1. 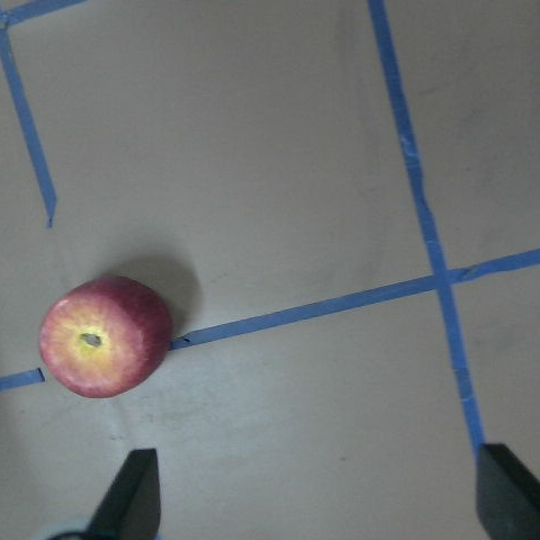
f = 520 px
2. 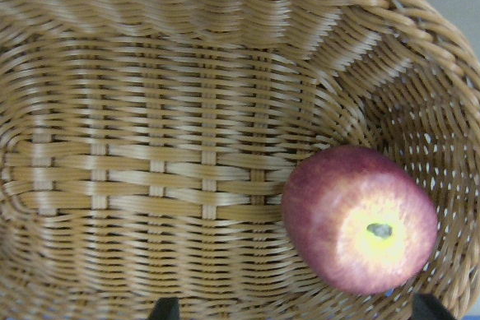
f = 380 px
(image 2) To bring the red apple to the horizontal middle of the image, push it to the left.
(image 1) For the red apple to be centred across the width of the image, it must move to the right.
